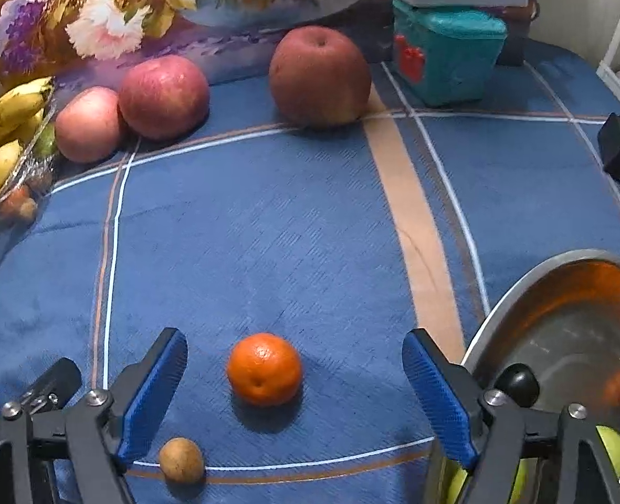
What's the straight distance from the steel bowl at (556, 264) over to the teal box at (449, 54)?
1: 36 cm 2: 17 cm 3: 165 cm 4: 77 cm
Answer:
2: 17 cm
Say the depth of the steel bowl at (556, 264).
1: 23 cm 2: 14 cm
Answer:
2: 14 cm
Which of these two is further from the camera: the small brown fruit at (182, 461), the teal box at (449, 54)?
1: the teal box 2: the small brown fruit
Answer:
1: the teal box
What's the distance from my viewpoint to point (474, 212)?
1: 27 cm 2: 54 cm 3: 38 cm 4: 19 cm
Answer:
4: 19 cm
